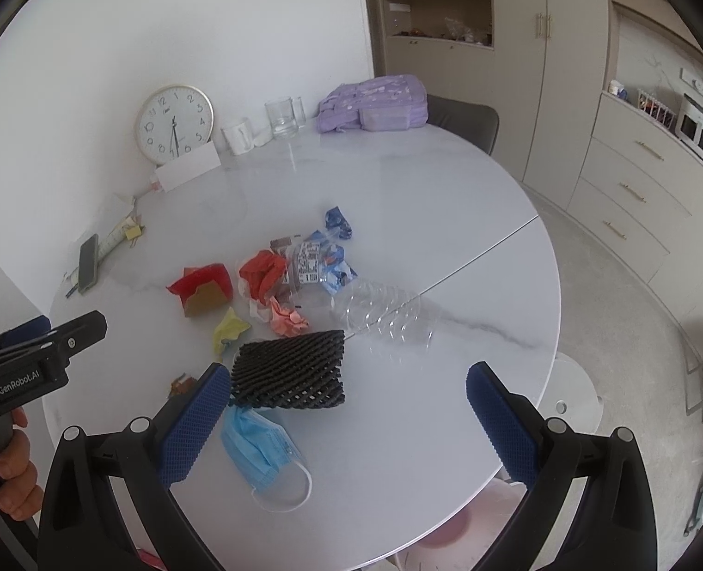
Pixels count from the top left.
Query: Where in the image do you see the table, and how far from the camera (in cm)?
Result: column 440, row 202, 49.2 centimeters
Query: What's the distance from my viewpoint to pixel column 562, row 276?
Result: 124.4 centimeters
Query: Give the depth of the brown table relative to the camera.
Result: no brown table visible
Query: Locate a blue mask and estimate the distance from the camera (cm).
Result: column 260, row 447, 24.6 centimeters
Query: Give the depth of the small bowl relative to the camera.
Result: can't see any small bowl
